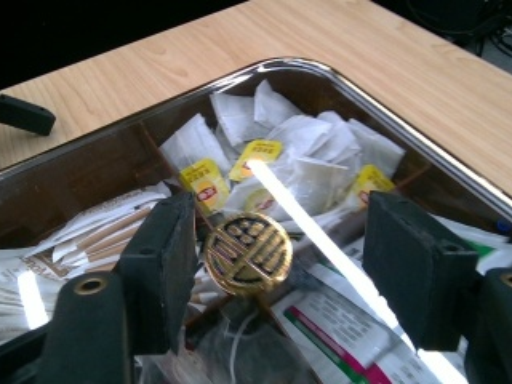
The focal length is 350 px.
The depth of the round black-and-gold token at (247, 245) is 13.1 cm.
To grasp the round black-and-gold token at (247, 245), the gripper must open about 3.2 cm.
